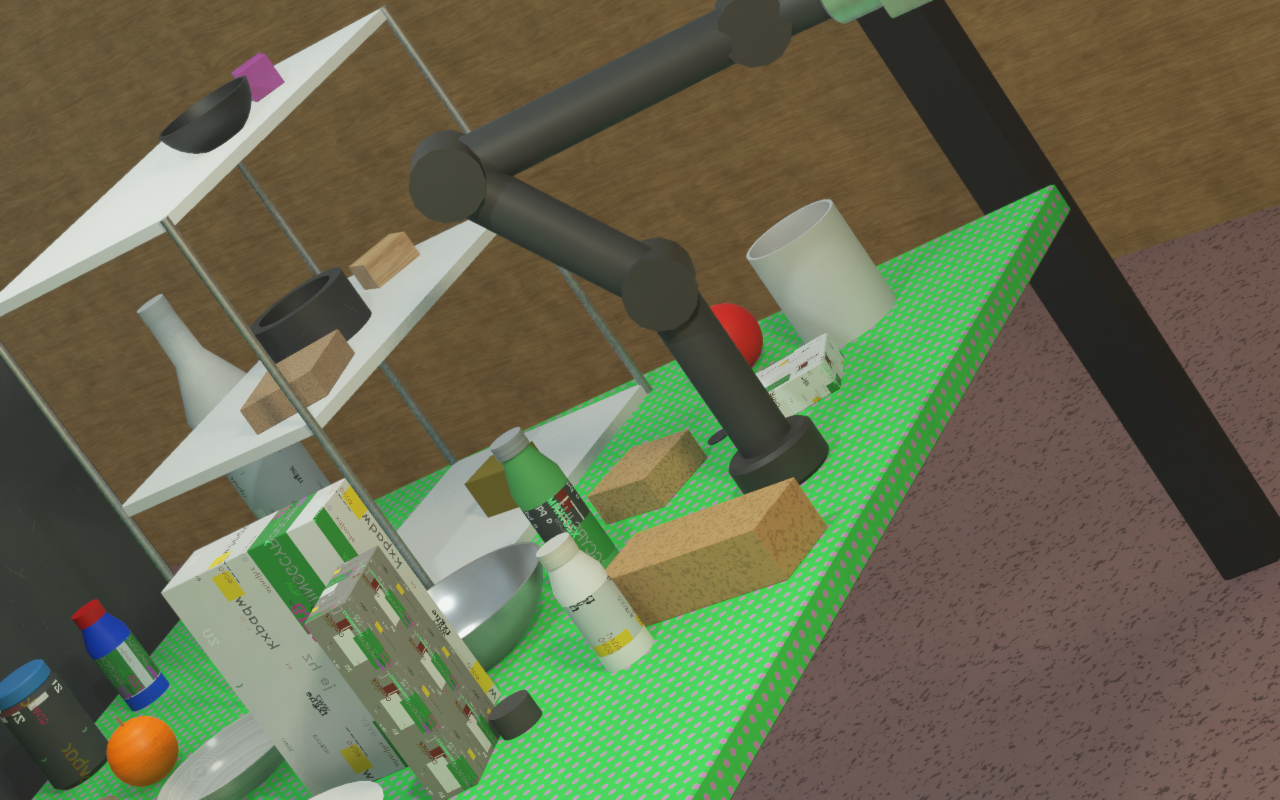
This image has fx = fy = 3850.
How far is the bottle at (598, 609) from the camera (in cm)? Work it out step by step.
Physical size ≈ 11.3 cm
Endpoints: (549, 540), (635, 661)
Apparent size = sqrt((635 - 549)^2 + (661 - 540)^2) = 148 px
Distance = focal length * physical size / apparent size = 3850 * 11.3 / 148 = 294.0 cm
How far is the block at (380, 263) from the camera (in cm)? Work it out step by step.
Physical size ≈ 6.0 cm
Endpoints: (359, 281), (410, 240)
Apparent size = sqrt((410 - 359)^2 + (281 - 240)^2) = 65 px
Distance = focal length * physical size / apparent size = 3850 * 6.0 / 65 = 355.4 cm
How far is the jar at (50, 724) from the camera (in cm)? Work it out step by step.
Physical size ≈ 11.9 cm
Endpoints: (11, 673), (90, 776)
Apparent size = sqrt((90 - 11)^2 + (776 - 673)^2) = 130 px
Distance = focal length * physical size / apparent size = 3850 * 11.9 / 130 = 352.4 cm
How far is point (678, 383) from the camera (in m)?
3.505
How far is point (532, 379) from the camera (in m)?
7.078
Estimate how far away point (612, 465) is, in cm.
340.5
